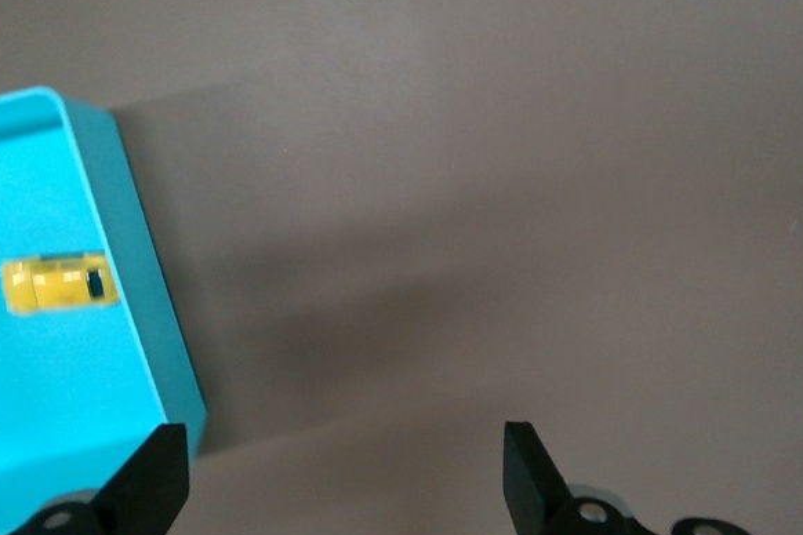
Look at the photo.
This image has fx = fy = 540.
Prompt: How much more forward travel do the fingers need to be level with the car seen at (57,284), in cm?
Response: The car seen at (57,284): 27.0 centimeters.

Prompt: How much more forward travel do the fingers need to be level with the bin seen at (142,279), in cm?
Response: The bin seen at (142,279): 25.6 centimeters.

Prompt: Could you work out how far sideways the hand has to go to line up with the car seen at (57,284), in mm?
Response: 255 millimeters left.

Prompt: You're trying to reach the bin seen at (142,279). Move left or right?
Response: Left.

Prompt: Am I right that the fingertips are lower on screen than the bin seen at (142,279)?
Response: Yes.

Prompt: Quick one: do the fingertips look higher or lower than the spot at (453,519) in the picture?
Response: The fingertips are higher in the picture.

